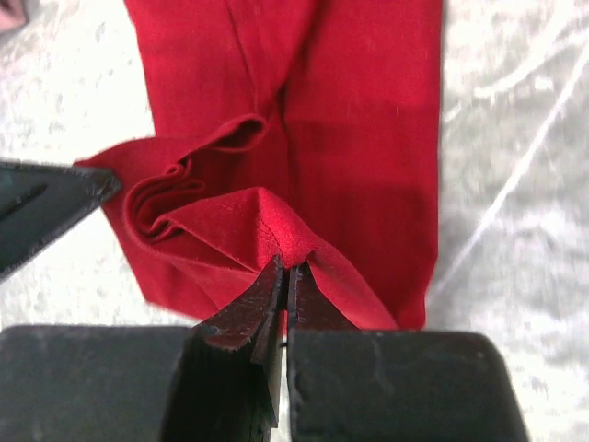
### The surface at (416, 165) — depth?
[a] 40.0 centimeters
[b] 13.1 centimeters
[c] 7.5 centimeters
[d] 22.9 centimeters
[d]

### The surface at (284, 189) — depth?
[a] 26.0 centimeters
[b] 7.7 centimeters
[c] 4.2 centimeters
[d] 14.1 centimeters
[a]

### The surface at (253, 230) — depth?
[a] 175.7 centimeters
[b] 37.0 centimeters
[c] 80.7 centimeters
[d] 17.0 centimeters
[d]

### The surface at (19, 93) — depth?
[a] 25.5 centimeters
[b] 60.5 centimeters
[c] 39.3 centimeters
[c]

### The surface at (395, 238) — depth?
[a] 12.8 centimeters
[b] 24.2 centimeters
[b]

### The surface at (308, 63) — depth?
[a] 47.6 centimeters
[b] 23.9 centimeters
[b]

